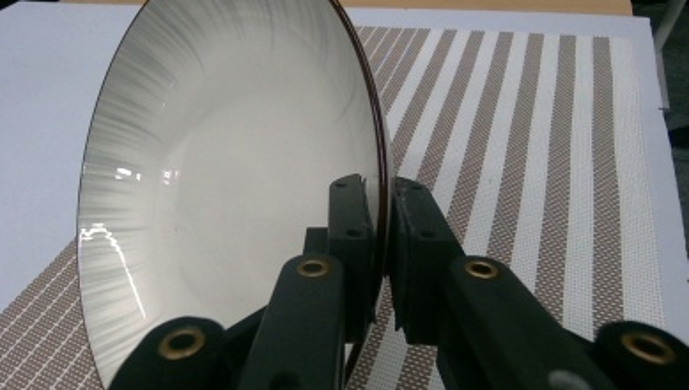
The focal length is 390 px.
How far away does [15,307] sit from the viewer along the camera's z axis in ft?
0.67

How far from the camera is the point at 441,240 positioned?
76mm

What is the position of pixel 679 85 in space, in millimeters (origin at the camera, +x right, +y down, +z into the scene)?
(1204, -392, 1379)

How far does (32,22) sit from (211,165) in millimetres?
531

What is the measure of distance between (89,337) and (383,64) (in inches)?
10.24

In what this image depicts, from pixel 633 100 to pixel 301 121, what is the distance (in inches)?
8.64

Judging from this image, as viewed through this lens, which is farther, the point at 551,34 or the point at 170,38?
the point at 551,34

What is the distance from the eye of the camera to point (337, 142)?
130 mm

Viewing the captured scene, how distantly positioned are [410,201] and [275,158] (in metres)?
0.08

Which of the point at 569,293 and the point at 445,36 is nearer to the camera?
the point at 569,293

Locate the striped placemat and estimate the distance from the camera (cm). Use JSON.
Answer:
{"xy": [544, 121], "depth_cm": 23.6}

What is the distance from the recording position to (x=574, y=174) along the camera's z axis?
0.21m

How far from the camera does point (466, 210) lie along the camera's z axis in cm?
20.0

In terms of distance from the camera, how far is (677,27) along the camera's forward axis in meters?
1.62

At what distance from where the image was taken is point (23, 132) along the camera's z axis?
0.33m

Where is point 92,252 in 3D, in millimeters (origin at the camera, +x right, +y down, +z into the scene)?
(-122, 28, 186)

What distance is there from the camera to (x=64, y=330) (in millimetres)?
188

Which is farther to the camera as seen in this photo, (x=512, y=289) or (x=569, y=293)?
(x=569, y=293)
